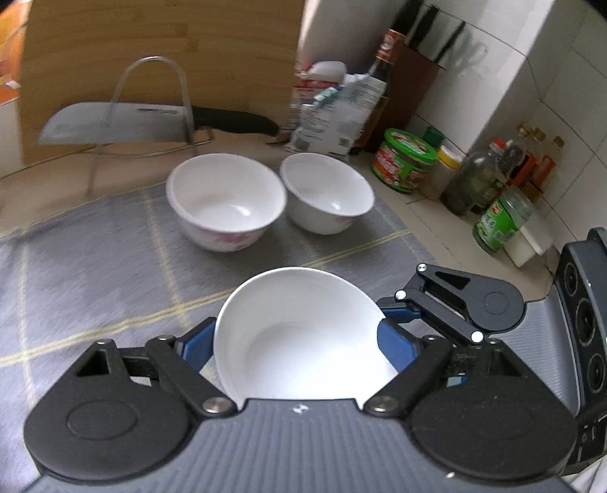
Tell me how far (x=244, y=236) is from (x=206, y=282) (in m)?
0.055

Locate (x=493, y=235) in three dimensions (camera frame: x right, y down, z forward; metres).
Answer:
(0.344, -0.034, 0.419)

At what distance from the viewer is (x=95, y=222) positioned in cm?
23.0

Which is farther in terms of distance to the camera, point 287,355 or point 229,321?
point 287,355

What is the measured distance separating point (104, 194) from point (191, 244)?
0.417 feet

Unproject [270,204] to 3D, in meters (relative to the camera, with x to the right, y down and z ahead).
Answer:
(-0.030, -0.049, 0.270)

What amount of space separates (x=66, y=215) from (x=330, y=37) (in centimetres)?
46.8

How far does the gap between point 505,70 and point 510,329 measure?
1.565ft

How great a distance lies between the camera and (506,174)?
45.4 cm

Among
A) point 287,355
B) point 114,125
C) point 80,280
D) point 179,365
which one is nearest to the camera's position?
point 179,365

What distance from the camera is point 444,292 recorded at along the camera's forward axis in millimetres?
169

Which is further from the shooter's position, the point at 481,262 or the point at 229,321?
the point at 481,262

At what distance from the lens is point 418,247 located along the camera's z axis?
1.213ft

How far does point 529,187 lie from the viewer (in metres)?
0.544

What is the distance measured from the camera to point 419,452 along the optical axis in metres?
0.042

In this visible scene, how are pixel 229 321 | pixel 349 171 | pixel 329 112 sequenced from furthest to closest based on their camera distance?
pixel 329 112 > pixel 349 171 > pixel 229 321

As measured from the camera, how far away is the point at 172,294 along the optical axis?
0.219 meters

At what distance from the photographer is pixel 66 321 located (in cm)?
16.5

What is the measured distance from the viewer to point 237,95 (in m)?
0.301

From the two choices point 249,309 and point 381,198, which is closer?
point 249,309

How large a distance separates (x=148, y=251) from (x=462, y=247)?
454mm

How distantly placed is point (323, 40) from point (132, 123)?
0.337 meters

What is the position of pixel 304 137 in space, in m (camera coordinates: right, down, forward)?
(0.005, -0.180, 0.406)
